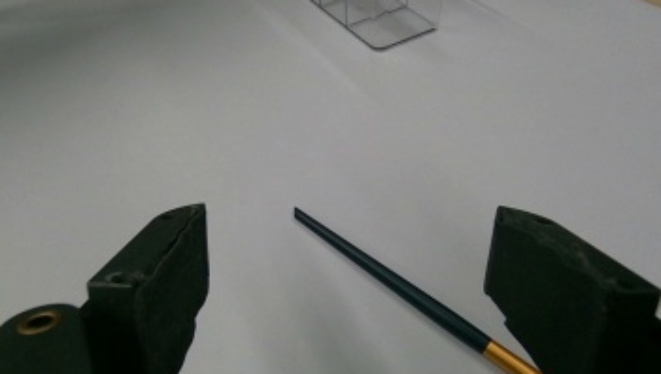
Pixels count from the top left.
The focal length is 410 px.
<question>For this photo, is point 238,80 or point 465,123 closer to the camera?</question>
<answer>point 465,123</answer>
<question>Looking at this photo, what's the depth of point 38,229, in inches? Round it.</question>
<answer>8</answer>
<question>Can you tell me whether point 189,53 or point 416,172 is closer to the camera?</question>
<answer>point 416,172</answer>
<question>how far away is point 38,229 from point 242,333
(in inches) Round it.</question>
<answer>5</answer>
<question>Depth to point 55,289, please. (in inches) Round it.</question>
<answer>8</answer>
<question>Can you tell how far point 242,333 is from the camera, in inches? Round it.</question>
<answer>7</answer>
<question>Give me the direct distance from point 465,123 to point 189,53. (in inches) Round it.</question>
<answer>8</answer>
